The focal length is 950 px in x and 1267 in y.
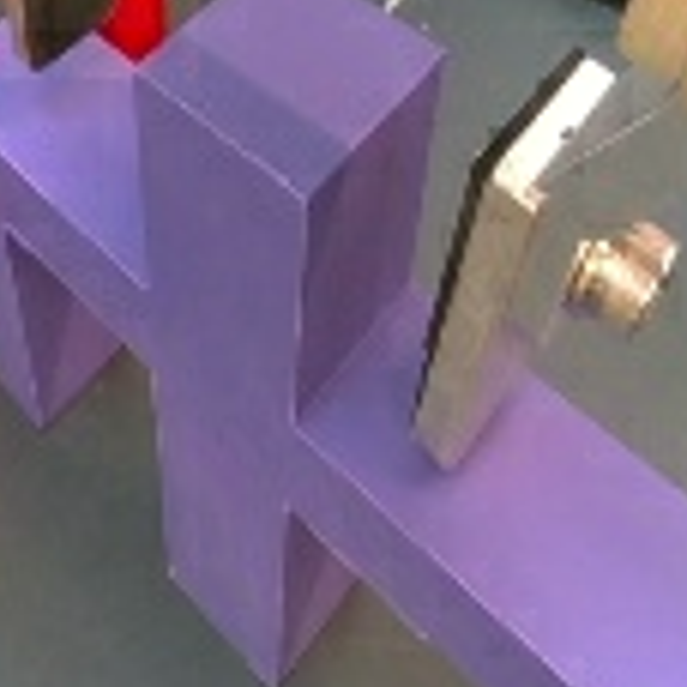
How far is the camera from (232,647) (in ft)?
0.634

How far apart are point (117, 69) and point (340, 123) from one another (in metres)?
0.072

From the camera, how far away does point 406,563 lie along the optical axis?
136 mm

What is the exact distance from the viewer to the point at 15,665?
18.6 cm

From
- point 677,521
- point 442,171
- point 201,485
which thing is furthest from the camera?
point 442,171

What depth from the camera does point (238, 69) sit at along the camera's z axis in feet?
0.413

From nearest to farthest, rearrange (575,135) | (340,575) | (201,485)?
(575,135) → (201,485) → (340,575)

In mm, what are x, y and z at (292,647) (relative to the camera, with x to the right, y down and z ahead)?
(-10, 45, 186)

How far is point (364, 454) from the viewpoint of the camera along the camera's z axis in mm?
138

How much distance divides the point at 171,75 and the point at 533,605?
2.78 inches

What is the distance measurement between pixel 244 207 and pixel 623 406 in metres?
0.138

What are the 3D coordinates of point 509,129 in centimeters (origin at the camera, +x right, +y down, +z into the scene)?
(1.9, -1.9, 11.9)

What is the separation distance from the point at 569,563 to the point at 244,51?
0.221ft

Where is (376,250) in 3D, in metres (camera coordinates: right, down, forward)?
(0.004, -0.010, 0.138)

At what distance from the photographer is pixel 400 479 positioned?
136 mm

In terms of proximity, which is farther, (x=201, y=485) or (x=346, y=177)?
(x=201, y=485)

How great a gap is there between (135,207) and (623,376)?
5.15 inches

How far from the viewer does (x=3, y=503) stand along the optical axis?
204 millimetres

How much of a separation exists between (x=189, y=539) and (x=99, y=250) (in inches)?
2.00

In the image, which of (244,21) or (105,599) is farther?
(105,599)

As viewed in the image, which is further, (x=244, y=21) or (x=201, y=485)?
(x=201, y=485)

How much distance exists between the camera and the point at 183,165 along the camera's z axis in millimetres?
126

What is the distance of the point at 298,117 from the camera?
0.399 feet
